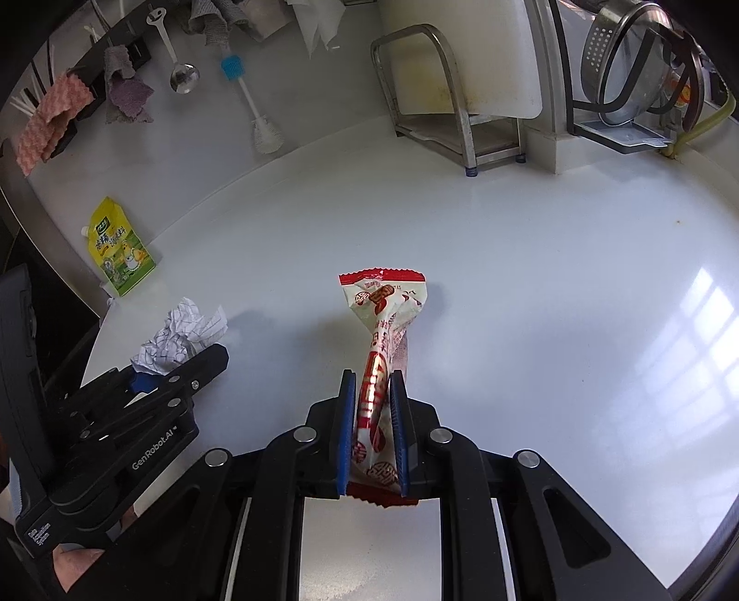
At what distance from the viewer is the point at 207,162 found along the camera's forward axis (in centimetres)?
35.4

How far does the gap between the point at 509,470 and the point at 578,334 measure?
0.356 feet

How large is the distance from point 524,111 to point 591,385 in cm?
18.9

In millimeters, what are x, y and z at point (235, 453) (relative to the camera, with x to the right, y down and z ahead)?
(-85, 86, 148)

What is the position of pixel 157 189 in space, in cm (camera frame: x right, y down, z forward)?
(-36.4, -21.4, 34.7)

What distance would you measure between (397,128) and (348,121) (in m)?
0.079

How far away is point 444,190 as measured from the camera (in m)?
0.253

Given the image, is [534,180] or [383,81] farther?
[383,81]

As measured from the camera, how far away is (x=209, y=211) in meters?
0.401

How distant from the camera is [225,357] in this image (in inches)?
6.43

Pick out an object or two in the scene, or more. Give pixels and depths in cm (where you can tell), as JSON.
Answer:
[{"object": "strainer rack", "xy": [647, 74]}, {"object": "red-and-white snack wrapper", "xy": [381, 324], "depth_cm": 12.8}]

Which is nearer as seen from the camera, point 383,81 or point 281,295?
point 281,295

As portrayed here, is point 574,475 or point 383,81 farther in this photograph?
point 383,81

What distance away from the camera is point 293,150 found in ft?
1.265

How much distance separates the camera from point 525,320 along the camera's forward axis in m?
0.147

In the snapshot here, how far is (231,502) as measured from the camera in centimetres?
5.5

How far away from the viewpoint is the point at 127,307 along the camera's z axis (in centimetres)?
36.3

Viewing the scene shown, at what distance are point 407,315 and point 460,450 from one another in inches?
3.23
